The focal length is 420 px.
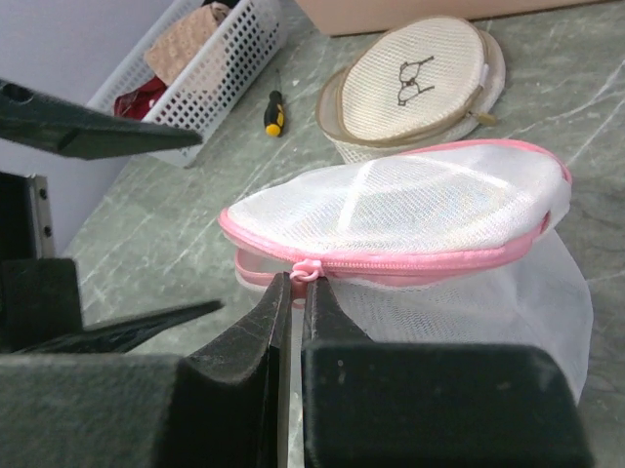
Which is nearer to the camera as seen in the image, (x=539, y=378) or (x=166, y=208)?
(x=539, y=378)

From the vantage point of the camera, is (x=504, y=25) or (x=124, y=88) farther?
(x=124, y=88)

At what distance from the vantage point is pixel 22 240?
8.35 inches

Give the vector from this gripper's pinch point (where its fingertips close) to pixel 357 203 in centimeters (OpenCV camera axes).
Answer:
(2.0, -3.0, 1.6)

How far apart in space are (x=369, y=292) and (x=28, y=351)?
14.7 centimetres

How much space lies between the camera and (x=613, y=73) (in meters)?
0.332

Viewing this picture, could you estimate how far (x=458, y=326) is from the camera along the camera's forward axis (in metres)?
0.170

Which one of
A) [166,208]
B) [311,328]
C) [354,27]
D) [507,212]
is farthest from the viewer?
[166,208]

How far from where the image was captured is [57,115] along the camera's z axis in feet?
0.590

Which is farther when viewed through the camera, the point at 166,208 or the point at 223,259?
the point at 166,208

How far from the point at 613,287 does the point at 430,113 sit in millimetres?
207

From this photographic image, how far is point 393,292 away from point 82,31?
0.774 meters

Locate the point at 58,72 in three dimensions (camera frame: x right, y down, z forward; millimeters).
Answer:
(-415, -264, 692)

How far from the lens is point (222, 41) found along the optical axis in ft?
1.863

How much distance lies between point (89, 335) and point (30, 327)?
35 millimetres

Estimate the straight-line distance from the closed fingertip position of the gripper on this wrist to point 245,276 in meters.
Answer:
0.026

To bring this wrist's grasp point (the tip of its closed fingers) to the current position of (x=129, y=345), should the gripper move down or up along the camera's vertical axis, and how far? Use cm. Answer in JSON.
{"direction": "down", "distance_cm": 3.3}

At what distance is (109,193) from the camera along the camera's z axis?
2.440 ft

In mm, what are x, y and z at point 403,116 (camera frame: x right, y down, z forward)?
(88, -113, 405)

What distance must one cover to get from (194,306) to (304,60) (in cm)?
49.7

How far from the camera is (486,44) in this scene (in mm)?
394

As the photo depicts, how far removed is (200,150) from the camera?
0.641 meters

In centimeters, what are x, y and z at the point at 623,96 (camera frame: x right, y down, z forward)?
(24.0, -10.6, 31.7)

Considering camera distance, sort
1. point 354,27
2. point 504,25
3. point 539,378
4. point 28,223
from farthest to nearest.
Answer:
point 354,27 > point 504,25 > point 28,223 > point 539,378

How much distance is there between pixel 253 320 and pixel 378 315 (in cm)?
6.9

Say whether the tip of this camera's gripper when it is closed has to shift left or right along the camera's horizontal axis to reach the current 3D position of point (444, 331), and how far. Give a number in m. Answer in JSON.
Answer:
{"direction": "right", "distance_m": 0.055}

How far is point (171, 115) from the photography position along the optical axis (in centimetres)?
56.6
